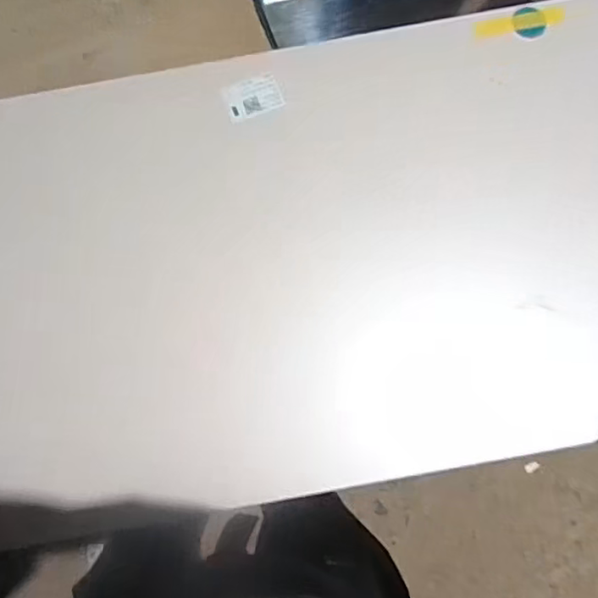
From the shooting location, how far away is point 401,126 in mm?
632

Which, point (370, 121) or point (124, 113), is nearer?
point (124, 113)

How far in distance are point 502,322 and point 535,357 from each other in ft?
0.154

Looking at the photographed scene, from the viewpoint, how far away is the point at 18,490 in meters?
0.512

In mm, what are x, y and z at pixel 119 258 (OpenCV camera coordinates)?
(-202, -46, 583)

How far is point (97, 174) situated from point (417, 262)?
0.376 meters

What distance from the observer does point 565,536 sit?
1.554 meters

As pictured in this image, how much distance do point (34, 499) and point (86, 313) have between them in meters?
0.190

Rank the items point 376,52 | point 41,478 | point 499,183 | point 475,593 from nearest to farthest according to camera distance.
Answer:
point 41,478 → point 376,52 → point 499,183 → point 475,593

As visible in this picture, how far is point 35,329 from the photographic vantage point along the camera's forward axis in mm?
543

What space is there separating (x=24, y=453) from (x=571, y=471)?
143.4 centimetres

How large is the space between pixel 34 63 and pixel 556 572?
1613 millimetres

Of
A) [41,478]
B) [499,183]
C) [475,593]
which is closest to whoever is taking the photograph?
[41,478]

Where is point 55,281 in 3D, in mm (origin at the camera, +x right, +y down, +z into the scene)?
(-263, -19, 554)

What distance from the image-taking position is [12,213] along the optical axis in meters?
0.522

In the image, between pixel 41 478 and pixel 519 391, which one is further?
pixel 519 391

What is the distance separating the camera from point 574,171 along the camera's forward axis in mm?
636

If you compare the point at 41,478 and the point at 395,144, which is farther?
the point at 395,144

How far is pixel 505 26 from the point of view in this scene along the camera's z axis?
0.607 metres

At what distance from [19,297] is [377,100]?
1.449ft

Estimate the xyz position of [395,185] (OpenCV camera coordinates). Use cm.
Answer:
(10.5, -13.3, 65.1)

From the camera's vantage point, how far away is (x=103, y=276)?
578 millimetres

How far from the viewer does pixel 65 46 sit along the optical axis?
0.561 meters
